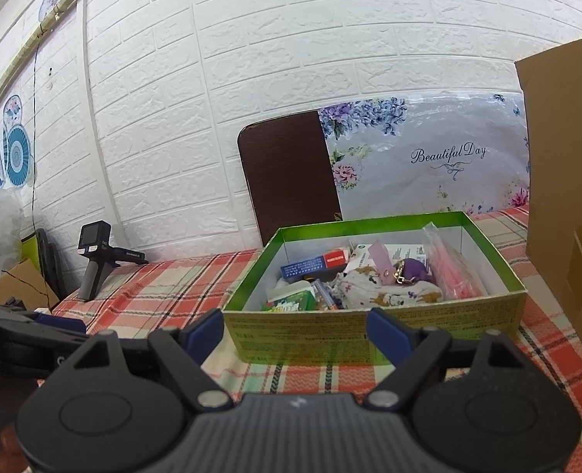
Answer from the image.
camera to pixel (298, 278) distance pls
Use a full sentence. The estimated depth of pixel (298, 278) from the camera is 38.4 cm.
Given pixel (159, 197) and pixel (98, 252), return the one farther from the camera. Use a full sentence. Depth comparison of pixel (159, 197) and pixel (98, 252): the farther is pixel (159, 197).
Checking: how far is pixel (329, 76) from my camera right now? Use a full sentence. Pixel (329, 76) lies at roughly 48.8 cm from the camera.
Tell me how far it is between pixel (329, 76) and pixel (240, 141). Use a full sentence. In the real scene, pixel (329, 76) and pixel (240, 141) are separated by 21.6 cm, point to point.
From the camera, how far is pixel (69, 132)? Use a full sentence. From the lens, pixel (69, 132) is about 57.9 cm away.
What is the direct line distance between pixel (298, 278) and pixel (279, 129)? Use a full sentence. Measured point to point, pixel (298, 278) and pixel (279, 129) are 29.4 cm apart.
From the camera, how far is pixel (240, 141)? Use a full sentence. In this image, the depth of pixel (240, 141) is roughly 53.9 cm.
I'd like the distance from the camera to pixel (279, 129). Use a full sentence. Along the camera's viewing axis, pixel (279, 129) is 51.8 cm out.
